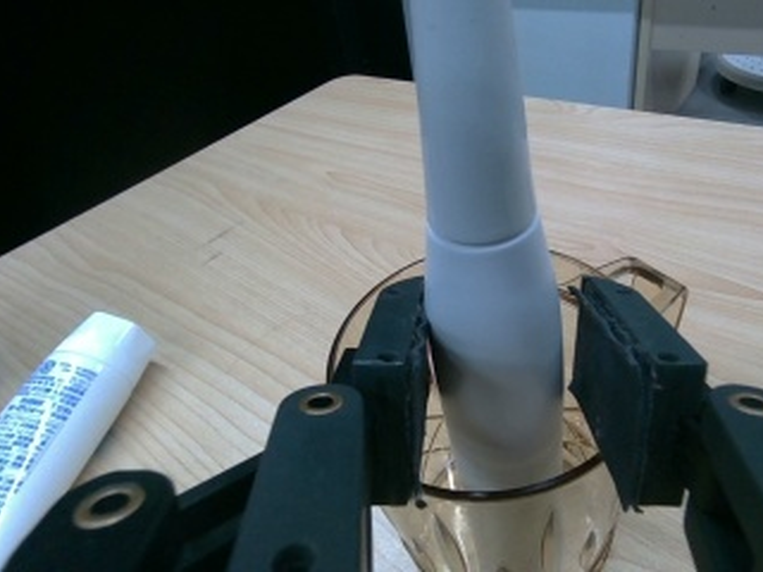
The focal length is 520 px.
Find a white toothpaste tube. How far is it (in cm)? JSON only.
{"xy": [20, 470], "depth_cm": 20.4}
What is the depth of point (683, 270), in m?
0.279
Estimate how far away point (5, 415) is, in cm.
21.8
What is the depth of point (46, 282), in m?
0.356
